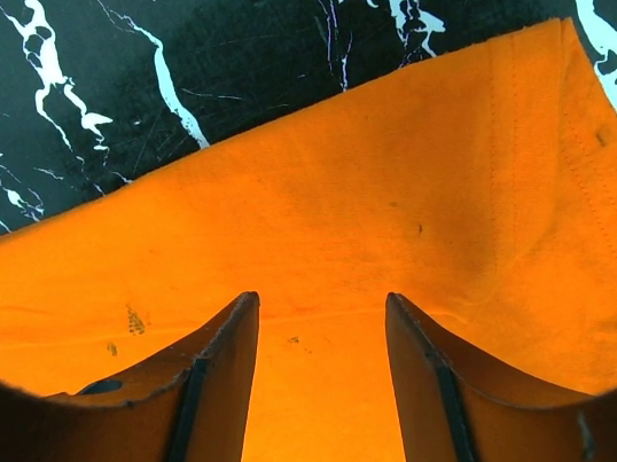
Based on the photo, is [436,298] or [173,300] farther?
[173,300]

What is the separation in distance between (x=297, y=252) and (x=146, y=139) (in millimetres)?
77

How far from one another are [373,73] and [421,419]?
118 millimetres

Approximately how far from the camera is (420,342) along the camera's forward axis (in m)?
0.099

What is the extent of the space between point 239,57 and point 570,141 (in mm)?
122

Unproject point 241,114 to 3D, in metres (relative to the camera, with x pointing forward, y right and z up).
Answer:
(0.175, -0.026, 0.045)

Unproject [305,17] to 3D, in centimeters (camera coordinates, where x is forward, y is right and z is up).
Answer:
(16.0, -0.1, 7.5)

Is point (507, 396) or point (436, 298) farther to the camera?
point (436, 298)

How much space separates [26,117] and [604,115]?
0.223 metres

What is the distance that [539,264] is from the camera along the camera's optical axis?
170mm

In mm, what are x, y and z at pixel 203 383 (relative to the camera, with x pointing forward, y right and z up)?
(83, -20, -28)

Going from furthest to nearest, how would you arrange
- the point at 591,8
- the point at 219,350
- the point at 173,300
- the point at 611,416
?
the point at 173,300, the point at 591,8, the point at 219,350, the point at 611,416

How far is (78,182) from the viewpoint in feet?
0.648

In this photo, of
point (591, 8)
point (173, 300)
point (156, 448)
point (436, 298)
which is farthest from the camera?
point (173, 300)

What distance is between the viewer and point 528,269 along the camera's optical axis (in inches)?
6.78

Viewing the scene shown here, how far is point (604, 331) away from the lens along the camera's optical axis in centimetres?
17.2

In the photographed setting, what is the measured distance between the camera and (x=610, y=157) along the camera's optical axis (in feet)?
0.500

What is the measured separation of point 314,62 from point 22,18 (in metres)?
0.115

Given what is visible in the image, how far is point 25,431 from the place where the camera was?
4.0cm

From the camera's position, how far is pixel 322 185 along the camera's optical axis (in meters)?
0.174

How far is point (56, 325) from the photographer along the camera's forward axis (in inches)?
8.67

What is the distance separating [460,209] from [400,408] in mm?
76

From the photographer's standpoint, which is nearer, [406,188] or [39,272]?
[406,188]
